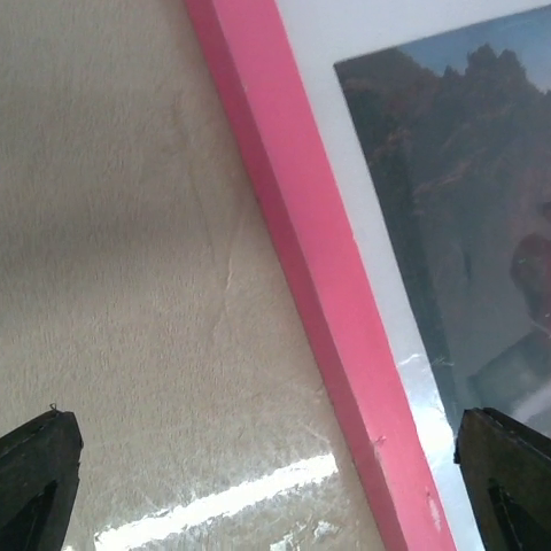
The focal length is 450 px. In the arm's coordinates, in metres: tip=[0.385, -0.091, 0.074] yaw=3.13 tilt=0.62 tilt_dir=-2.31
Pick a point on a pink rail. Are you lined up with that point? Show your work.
Pink rail: pixel (318, 276)
Going straight down, the gripper lands at: (190, 378)
Offset right in the image ≈ 0.042 m
Offset up in the image ≈ 0.033 m
Image right, in the arm's axes = (cos(yaw), sin(yaw)) = (cos(3.13), sin(3.13)) = (-1.000, 0.012)
Image up, in the arm's axes = (-sin(yaw), cos(yaw)) = (-0.012, -1.000)
Move = offset right × image right + offset up × image up = 0.042 × (-1.000, 0.012) + 0.033 × (-0.012, -1.000) = (-0.042, -0.032) m
Target = tip + move = (0.385, -0.091) + (-0.042, -0.032) = (0.343, -0.123) m
Distance to move = √((-0.042)² + (-0.032)²) = 0.053 m
Lined up (within 0.02 m)? 0.053 ≥ 0.02, so no
